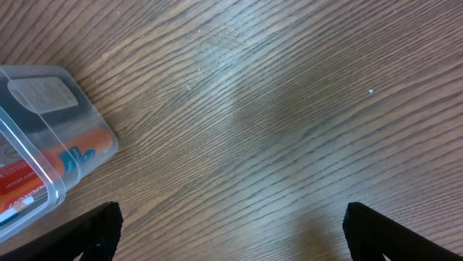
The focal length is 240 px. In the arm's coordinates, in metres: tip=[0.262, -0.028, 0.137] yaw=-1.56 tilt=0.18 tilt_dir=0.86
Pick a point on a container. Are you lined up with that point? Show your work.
Container: at (58, 141)
Spot straight below the gripper: (249, 119)
Offset right in the picture ≈ -0.152 m
Offset up in the picture ≈ -0.006 m
Picture right, in the arm's axes = (cos(yaw), sin(yaw)) = (cos(-1.56), sin(-1.56)) = (0.011, -1.000)
Picture up, in the arm's axes = (-sin(yaw), cos(yaw)) = (1.000, 0.011)
Move = offset right × picture right + offset up × picture up = -0.152 × (0.011, -1.000) + (-0.006) × (1.000, 0.011) = (-0.008, 0.152) m
New position = tip + move = (0.262, -0.028) + (-0.008, 0.152) = (0.254, 0.124) m
Length of the move = √((-0.008)² + 0.152²) = 0.152 m
Lined up (within 0.02 m)? 0.152 ≥ 0.02, so no
